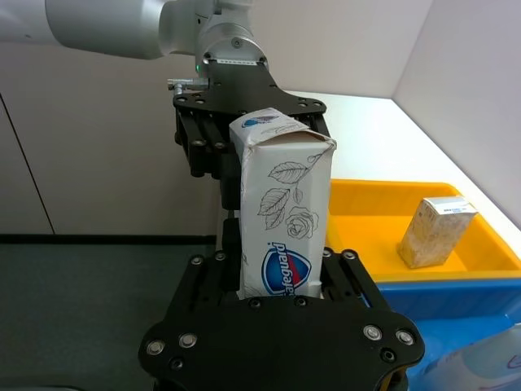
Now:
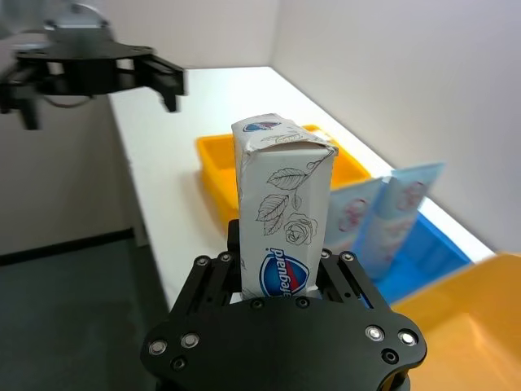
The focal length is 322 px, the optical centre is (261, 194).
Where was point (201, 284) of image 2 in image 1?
on the gripper
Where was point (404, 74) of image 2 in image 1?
out of view
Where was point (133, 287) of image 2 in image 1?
hidden
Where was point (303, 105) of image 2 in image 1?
[426, 150]
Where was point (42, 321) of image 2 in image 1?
[120, 308]
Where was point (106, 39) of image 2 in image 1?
[260, 78]
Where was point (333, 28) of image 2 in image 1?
[487, 69]
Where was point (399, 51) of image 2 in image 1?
out of view
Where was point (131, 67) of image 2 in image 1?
hidden
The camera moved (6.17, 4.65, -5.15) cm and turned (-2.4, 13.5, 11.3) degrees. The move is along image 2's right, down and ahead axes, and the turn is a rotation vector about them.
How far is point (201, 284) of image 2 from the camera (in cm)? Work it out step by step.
Same point in image 1: it moves with the camera, so can't triangulate
Estimated depth ≈ 14.4 cm
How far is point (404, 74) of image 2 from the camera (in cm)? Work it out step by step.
Same point in image 1: out of view, so can't triangulate
Estimated depth ≈ 60.6 cm
